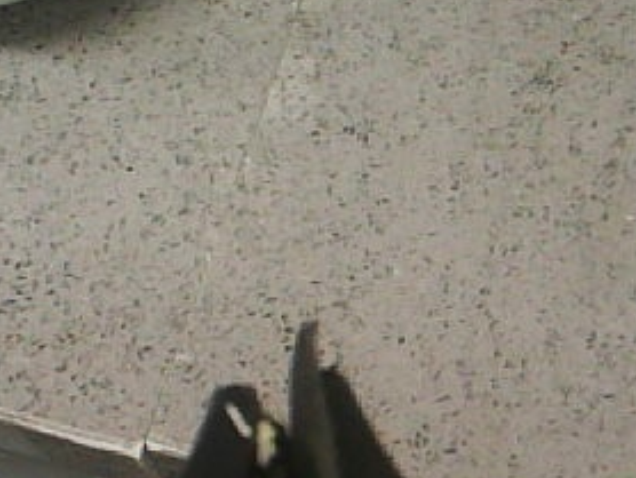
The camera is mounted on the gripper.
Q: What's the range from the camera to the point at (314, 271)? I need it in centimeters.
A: 32.2cm
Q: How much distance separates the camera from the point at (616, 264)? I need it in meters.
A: 0.318m
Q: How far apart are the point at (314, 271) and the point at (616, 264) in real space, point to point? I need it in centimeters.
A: 8.4cm
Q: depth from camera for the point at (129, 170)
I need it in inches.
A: 13.4in
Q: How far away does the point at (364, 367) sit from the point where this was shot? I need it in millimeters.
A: 309mm
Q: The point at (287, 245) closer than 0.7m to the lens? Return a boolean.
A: True
